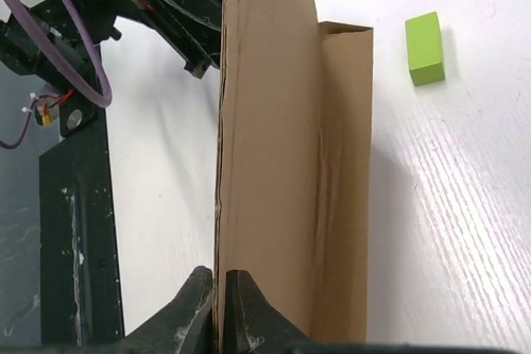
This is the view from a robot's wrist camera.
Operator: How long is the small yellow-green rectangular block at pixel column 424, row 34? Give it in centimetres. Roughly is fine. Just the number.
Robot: 6
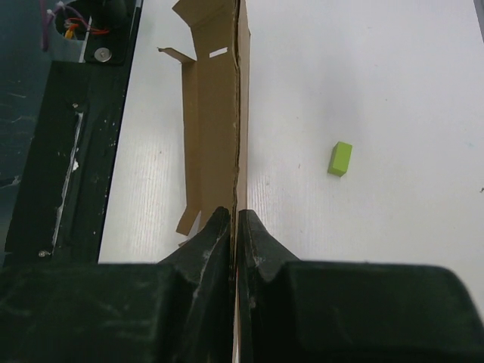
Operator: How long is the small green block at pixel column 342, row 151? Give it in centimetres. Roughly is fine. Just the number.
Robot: 5
